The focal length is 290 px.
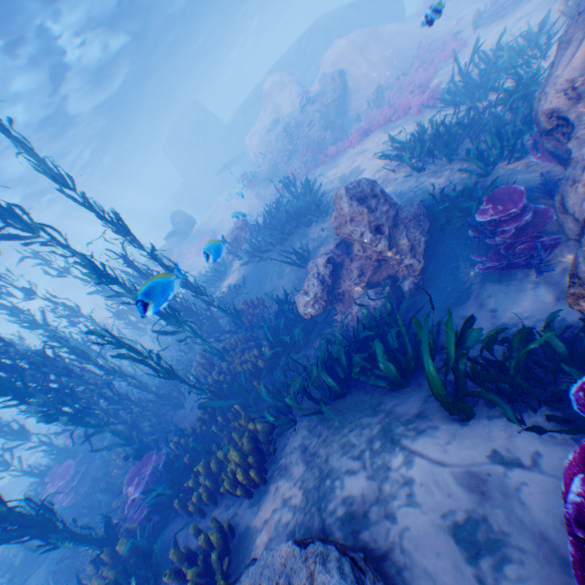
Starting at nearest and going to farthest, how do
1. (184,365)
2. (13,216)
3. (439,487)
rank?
1. (439,487)
2. (13,216)
3. (184,365)

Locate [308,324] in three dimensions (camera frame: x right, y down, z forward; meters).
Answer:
(0.43, 0.85, 7.90)

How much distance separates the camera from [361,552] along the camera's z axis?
258 cm

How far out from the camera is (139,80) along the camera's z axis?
78.1 ft

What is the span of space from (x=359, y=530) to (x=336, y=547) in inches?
24.2

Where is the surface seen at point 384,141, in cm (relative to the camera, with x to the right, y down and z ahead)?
(364, -600, 1159)

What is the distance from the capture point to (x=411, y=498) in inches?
118

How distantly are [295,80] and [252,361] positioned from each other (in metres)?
24.1

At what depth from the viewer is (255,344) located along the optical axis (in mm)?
8523

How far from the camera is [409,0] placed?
4694 cm

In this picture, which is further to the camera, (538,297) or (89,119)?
(89,119)

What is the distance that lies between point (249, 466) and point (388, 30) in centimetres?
2394

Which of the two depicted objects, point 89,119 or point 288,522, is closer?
point 288,522

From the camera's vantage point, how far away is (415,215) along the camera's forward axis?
22.1ft

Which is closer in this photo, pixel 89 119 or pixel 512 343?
pixel 512 343

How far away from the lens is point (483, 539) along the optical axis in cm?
252

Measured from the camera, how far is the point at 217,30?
29.8m

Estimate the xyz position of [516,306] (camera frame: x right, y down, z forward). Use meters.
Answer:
(3.91, 0.25, 5.10)

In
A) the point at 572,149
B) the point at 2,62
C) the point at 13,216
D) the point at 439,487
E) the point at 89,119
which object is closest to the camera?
the point at 439,487

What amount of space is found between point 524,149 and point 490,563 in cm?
758

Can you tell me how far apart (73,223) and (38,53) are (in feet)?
110

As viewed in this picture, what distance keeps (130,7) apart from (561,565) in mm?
24954

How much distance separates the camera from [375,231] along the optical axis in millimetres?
6340
